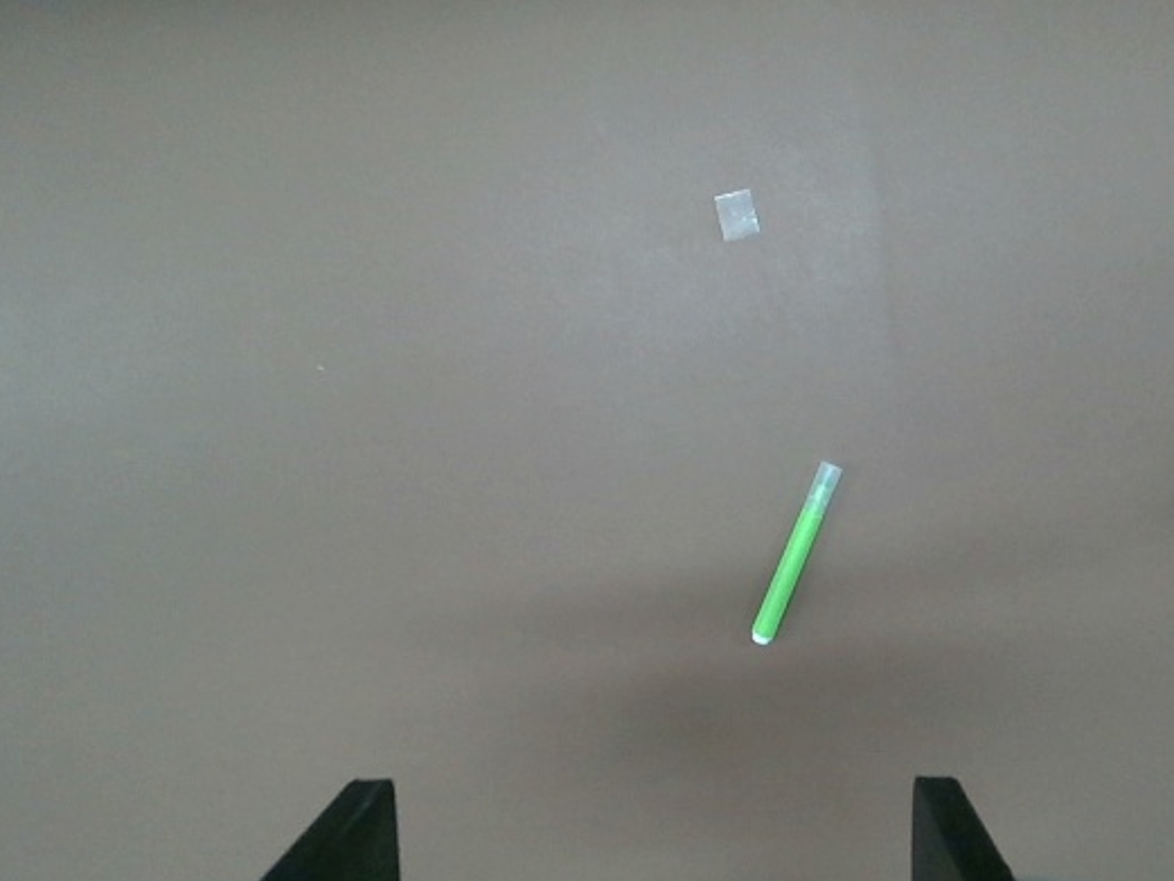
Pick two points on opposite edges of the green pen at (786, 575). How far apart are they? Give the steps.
Real size ~ 13.2 cm
Edges: (758, 644), (832, 465)
Size in the image = sqrt((832 - 758)**2 + (644 - 465)**2) = 194 px
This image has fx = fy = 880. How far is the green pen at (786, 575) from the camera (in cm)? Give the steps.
Distance from the camera = focal length * real size / size in the image = 880 * 13.2 / 194 = 59.9 cm
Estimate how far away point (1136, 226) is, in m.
0.566
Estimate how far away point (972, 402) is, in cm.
58.2
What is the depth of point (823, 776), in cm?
61.3
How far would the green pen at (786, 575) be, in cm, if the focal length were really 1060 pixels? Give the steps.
Distance from the camera = focal length * real size / size in the image = 1060 * 13.2 / 194 = 72.1 cm
